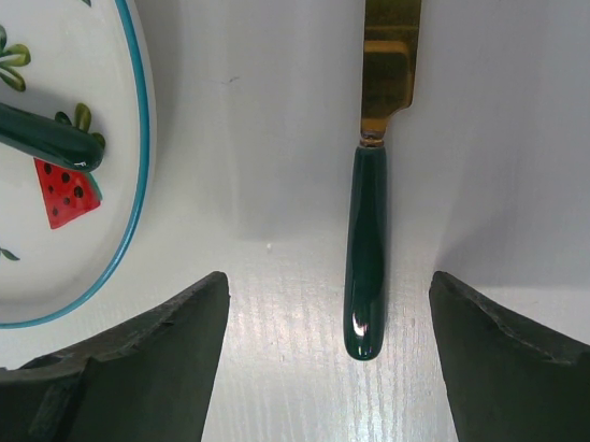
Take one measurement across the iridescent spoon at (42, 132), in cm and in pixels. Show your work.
Physical size ≈ 1.5 cm
Opposite edges: (34, 156), (48, 118)
Size in the image = √((48 − 34)² + (156 − 118)²) = 40 px
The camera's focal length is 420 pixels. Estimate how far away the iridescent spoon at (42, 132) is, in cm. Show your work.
Distance = focal length × physical size ÷ size in the image = 420 × 1.5 ÷ 40 = 15.8 cm
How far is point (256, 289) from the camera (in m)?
0.17
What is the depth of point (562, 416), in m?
0.07
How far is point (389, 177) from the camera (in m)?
0.14
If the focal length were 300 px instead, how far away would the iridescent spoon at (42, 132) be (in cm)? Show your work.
Distance = focal length × physical size ÷ size in the image = 300 × 1.5 ÷ 40 = 11.2 cm
